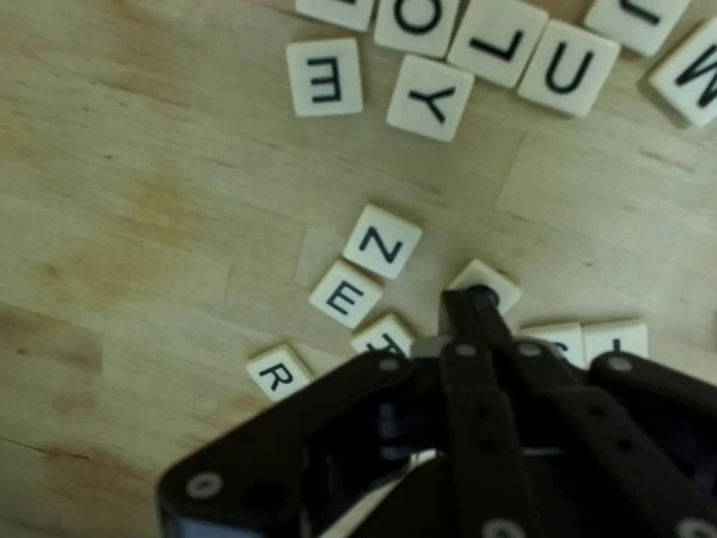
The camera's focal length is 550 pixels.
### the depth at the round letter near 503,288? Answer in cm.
I'd say 17.1 cm.

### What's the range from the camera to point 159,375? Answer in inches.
I'd say 8.3 in.

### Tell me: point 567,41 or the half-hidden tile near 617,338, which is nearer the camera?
Going with point 567,41.

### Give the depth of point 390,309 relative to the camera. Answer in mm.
181 mm.

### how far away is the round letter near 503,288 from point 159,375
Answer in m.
About 0.133 m.

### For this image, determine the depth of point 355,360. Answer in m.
It's roughly 0.121 m from the lens.

